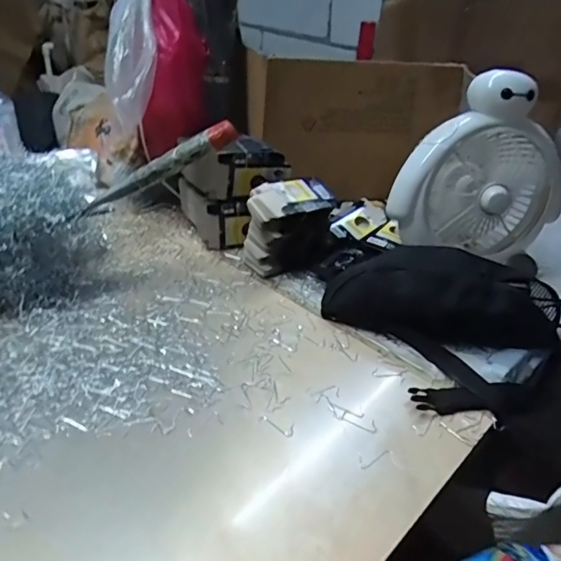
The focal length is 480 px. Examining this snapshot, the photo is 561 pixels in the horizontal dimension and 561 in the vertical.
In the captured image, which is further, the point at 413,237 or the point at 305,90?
the point at 305,90

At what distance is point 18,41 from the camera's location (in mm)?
2236

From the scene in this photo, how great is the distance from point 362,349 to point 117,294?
1.052 ft

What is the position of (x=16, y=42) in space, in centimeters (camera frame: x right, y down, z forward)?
(-121.0, -109.4, 222.6)

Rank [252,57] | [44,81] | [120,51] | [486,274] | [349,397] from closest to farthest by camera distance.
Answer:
[349,397] → [486,274] → [120,51] → [252,57] → [44,81]

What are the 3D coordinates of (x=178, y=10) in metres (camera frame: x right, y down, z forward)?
(-0.145, -0.382, 0.687)

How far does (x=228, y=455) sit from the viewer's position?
43.8cm

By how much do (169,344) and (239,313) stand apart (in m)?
0.099

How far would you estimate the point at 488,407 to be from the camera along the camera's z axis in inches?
20.10

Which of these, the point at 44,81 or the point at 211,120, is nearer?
the point at 211,120

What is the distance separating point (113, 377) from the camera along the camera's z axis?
50.5 cm

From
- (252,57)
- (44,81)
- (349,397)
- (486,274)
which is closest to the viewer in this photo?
(349,397)

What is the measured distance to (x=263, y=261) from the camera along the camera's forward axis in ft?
2.224

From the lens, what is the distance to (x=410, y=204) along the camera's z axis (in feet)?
2.235

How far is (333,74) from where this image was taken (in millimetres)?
770

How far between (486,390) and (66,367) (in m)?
0.446

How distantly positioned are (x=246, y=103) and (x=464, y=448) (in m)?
0.619

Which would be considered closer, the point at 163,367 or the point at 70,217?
the point at 163,367

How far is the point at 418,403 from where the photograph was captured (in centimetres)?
49.7

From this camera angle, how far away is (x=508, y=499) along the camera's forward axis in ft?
1.554

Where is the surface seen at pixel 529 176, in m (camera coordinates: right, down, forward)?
(0.375, -0.157, 0.729)

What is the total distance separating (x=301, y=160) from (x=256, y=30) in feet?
5.179

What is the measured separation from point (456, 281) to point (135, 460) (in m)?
0.399
